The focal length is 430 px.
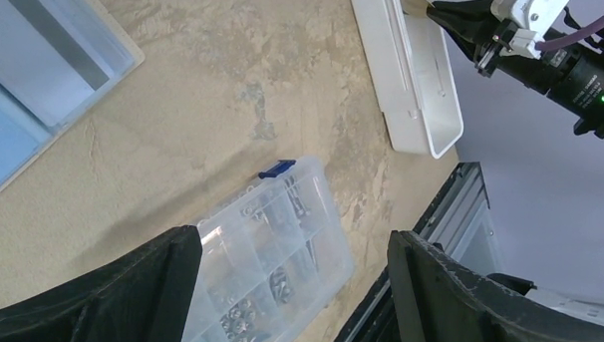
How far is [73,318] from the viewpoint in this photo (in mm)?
74

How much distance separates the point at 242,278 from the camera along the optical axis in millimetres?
345

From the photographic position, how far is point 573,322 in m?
0.073

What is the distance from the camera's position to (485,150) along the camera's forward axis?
2.408ft

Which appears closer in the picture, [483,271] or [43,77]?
[43,77]

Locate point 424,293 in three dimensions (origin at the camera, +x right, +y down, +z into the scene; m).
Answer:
(0.030, 0.030, 0.105)

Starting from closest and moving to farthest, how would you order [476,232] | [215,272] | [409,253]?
[409,253] < [215,272] < [476,232]

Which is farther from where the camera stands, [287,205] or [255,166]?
[255,166]

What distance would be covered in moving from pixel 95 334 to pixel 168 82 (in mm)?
285

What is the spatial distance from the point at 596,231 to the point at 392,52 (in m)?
0.490

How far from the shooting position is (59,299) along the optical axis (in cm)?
8.5

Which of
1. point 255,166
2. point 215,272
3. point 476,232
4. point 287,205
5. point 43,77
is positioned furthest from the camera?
point 476,232

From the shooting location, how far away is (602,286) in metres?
0.727

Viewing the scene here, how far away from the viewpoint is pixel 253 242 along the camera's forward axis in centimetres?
35.6

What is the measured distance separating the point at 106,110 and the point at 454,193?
0.557 meters

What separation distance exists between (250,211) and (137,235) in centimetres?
8.7

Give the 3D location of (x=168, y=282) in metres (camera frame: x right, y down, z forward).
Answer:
(-0.037, 0.031, 0.120)

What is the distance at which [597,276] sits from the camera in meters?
0.722

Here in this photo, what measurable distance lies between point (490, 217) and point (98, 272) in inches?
31.54

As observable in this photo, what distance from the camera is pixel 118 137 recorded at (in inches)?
12.22

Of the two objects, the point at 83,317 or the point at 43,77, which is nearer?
the point at 83,317

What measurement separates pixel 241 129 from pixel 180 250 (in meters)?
0.266

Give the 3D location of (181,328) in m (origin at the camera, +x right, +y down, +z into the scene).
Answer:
(-0.037, 0.048, 0.133)
